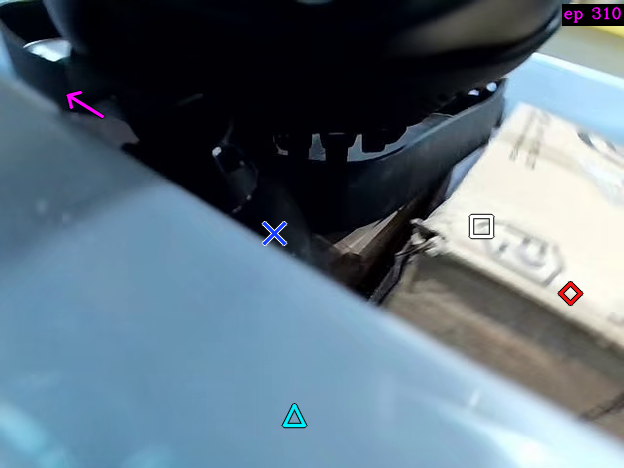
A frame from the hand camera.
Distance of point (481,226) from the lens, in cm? 8.0 centimetres
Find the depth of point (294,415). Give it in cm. 6.5 centimetres
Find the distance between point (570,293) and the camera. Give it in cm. 6.6 centimetres
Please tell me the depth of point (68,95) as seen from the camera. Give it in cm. 8.3 centimetres
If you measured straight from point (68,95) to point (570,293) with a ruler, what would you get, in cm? 14.0 centimetres
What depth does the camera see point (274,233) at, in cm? 7.2 centimetres
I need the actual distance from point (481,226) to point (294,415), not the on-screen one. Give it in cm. 6.8 centimetres
